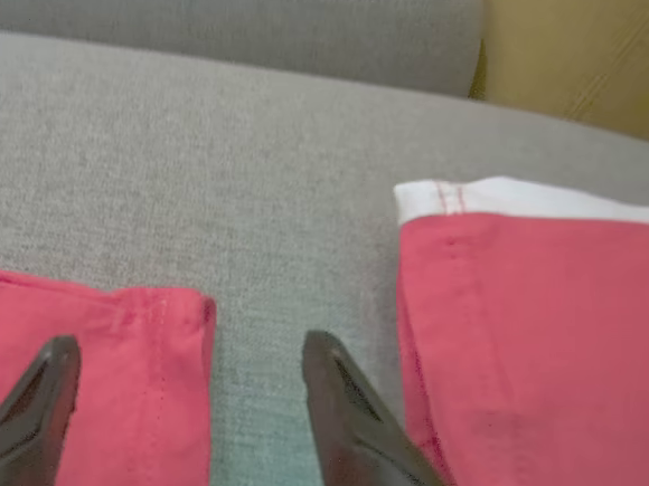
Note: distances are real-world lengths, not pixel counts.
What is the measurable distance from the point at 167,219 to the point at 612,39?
32.4 centimetres

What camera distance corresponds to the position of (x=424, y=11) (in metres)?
0.41

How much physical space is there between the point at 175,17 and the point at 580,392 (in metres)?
0.33

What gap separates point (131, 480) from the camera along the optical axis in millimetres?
106

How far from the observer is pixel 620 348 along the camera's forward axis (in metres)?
0.13

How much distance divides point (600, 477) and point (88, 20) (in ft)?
1.17

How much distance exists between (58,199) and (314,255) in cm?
8.0

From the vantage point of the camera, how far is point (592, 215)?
0.17 meters

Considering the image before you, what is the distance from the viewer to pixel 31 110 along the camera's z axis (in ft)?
0.60

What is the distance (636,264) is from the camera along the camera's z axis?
5.96 inches

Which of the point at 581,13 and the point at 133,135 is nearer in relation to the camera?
the point at 133,135

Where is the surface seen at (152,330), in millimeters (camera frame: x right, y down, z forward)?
(-42, 21, 131)

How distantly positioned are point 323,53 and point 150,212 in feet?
0.85

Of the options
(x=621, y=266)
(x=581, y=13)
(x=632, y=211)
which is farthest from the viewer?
(x=581, y=13)

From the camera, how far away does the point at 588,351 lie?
132 mm

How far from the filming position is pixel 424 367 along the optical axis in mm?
125

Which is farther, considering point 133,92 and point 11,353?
point 133,92

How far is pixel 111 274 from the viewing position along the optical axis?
14.4cm

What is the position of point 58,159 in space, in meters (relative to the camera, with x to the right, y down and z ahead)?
(-0.085, -0.029, 0.169)

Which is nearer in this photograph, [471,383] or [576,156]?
[471,383]

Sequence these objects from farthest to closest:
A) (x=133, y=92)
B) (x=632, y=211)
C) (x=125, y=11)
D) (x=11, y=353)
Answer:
(x=125, y=11), (x=133, y=92), (x=632, y=211), (x=11, y=353)

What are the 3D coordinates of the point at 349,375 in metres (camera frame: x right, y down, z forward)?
(0.004, 0.023, 0.096)

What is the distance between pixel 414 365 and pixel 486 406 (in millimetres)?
18
